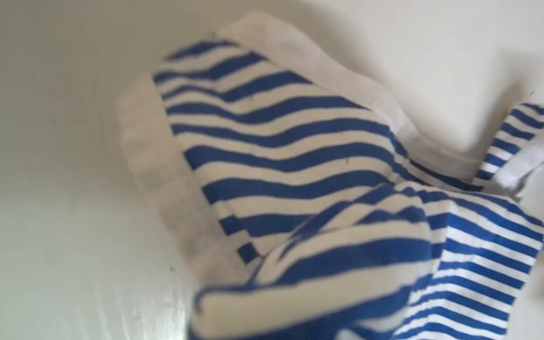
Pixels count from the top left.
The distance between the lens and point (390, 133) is 5.5 in.
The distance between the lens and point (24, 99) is 4.8 in.
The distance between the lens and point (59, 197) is 5.0 in.
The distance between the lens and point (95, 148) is 5.0 in.
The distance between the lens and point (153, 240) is 5.3 in.
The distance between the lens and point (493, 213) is 5.2 in.
